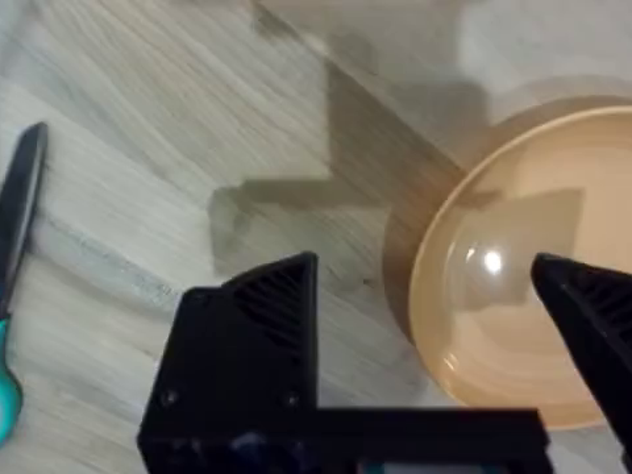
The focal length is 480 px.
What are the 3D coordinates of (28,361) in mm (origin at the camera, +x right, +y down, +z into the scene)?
(-158, 68, 263)

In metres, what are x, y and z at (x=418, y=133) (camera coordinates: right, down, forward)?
(0.049, -0.049, 0.230)

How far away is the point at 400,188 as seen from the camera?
9.40 inches

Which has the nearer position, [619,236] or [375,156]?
[375,156]

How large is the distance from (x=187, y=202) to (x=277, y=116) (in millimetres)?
61

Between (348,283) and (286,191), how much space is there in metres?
0.060

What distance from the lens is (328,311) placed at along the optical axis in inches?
10.24

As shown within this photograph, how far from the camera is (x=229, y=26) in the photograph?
21.1cm

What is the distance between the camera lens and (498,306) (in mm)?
265

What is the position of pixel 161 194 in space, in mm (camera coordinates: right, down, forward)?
(-75, -21, 234)

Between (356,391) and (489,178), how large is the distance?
142mm

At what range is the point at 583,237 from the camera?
0.829 ft

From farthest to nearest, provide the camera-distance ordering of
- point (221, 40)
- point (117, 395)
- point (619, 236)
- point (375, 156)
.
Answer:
point (117, 395), point (619, 236), point (375, 156), point (221, 40)

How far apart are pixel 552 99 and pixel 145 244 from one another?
21.0 cm

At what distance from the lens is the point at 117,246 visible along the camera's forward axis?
242 millimetres

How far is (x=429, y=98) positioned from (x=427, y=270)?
0.088 meters

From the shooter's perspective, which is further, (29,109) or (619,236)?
(619,236)

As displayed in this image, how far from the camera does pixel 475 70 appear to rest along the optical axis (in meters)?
0.222

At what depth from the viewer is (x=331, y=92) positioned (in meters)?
0.222

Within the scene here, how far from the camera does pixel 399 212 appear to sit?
0.243 metres

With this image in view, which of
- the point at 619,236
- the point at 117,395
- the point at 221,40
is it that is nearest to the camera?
the point at 221,40

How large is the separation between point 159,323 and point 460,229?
0.167m

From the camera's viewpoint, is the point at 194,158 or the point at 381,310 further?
the point at 381,310
